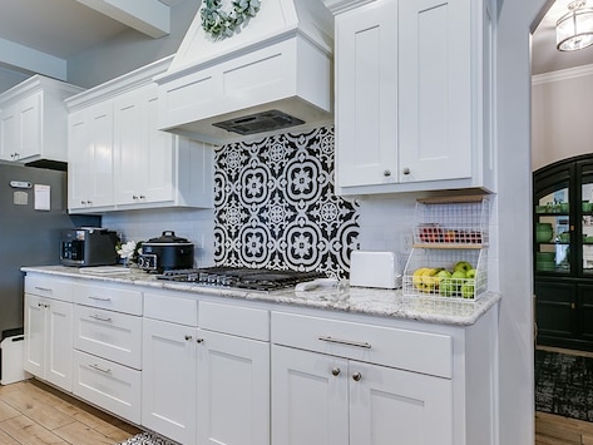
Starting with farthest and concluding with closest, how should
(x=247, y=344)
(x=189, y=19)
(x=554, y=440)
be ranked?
(x=189, y=19) → (x=554, y=440) → (x=247, y=344)

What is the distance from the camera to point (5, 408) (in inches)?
112

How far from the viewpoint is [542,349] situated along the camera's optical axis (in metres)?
3.88

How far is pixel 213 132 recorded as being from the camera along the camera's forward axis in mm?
2755

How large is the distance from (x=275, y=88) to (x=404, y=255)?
108cm

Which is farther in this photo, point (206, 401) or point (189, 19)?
point (189, 19)

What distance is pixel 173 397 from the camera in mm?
2105

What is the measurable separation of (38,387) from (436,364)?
10.6 feet

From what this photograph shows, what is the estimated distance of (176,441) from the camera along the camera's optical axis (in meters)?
2.09

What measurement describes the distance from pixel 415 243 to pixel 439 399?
809mm

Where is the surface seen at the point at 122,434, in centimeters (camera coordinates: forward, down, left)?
(242, 127, 103)

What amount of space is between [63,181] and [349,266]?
9.11 ft

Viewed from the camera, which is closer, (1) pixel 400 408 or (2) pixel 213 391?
(1) pixel 400 408

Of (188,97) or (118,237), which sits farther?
(118,237)

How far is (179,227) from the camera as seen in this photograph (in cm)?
323

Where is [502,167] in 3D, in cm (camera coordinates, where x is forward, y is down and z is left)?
(181, -26, -96)

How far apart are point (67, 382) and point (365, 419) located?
234 centimetres

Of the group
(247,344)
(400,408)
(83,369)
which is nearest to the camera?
(400,408)

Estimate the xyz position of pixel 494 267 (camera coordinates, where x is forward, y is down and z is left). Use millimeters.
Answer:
(1814, 212, -932)

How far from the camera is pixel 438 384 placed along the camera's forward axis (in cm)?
129

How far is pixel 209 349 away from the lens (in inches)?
76.6

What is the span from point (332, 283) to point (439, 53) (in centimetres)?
116

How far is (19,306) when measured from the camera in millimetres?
3341
